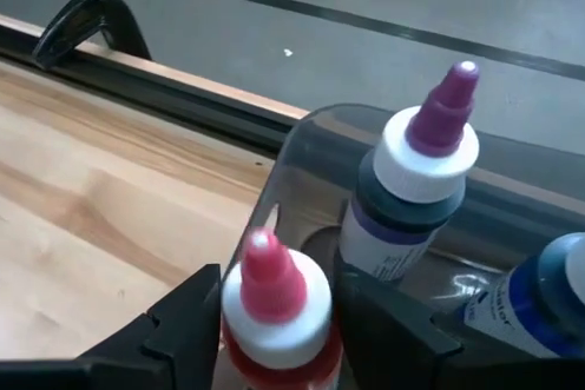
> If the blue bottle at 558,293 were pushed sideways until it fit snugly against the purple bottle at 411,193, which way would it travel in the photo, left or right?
Left.
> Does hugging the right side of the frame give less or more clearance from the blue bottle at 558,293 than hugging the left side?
Less.
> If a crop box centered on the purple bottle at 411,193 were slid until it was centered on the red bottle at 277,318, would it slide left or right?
Left.
